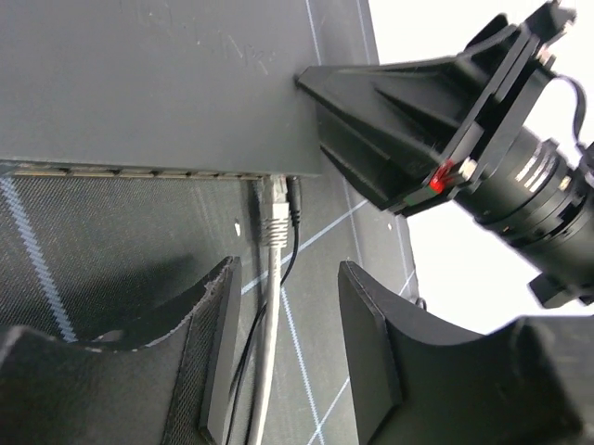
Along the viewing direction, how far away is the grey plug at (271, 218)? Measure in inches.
7.1 inches.

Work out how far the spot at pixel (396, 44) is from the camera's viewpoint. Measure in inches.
15.2 inches.

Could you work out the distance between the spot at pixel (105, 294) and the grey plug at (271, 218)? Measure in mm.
84 millimeters.

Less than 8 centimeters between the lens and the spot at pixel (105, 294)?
Nope.

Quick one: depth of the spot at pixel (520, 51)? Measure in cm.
18.8 centimeters.

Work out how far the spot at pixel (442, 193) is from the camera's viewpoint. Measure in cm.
18.2 centimeters.

